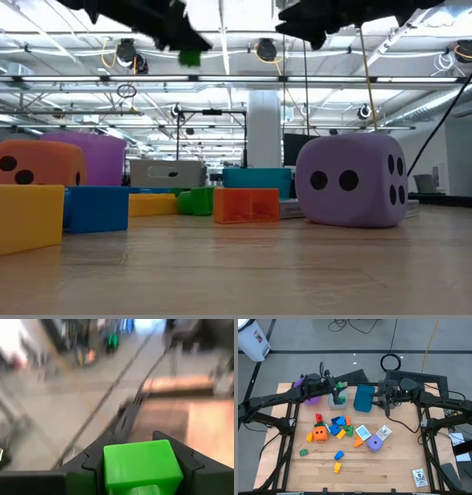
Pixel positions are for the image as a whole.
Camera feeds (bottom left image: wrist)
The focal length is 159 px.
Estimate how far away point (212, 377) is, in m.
0.653
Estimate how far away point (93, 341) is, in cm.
430.6
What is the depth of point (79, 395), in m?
3.030
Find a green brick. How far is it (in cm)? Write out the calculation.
Position in the image: (141, 466)
Edge pixels: (104, 468), (179, 467)
Apparent span = sqrt((179 - 104)^2 + (468 - 467)^2) = 75 px
Actual span: about 3.1 cm
Depth = focal length * actual span / apparent span = 159 * 3.1 / 75 = 6.6 cm
